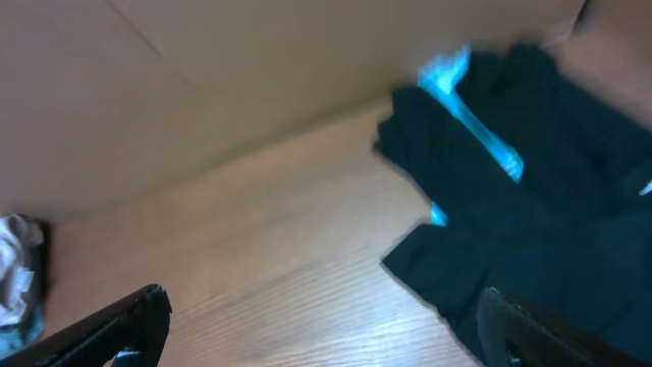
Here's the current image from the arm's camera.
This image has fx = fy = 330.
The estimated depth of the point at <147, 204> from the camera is 693 millimetres.
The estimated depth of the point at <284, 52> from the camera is 491 millimetres.
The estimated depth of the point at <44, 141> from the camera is 509 millimetres.
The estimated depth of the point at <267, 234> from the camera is 581 millimetres.
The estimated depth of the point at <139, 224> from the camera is 674 millimetres.
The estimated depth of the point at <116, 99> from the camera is 478 millimetres.
